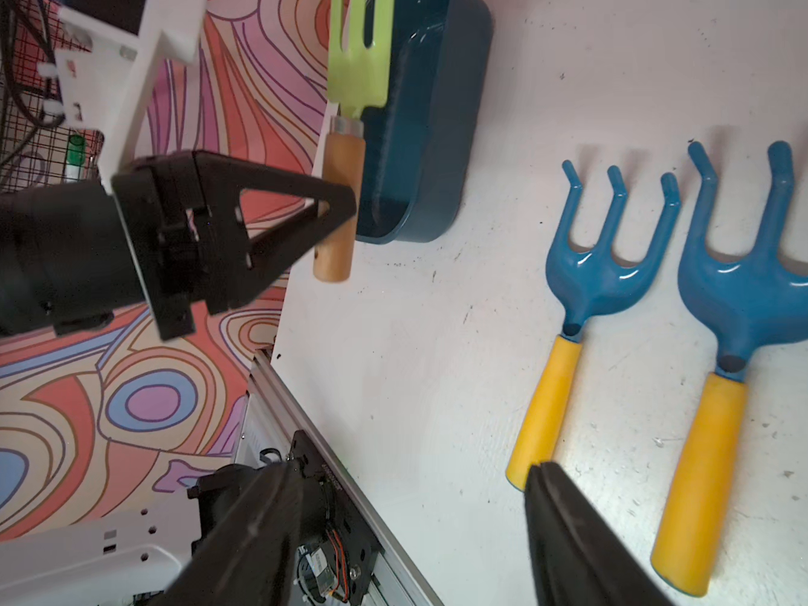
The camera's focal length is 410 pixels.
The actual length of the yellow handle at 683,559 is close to 4.0 inches.
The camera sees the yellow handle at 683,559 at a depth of 8.0 inches.
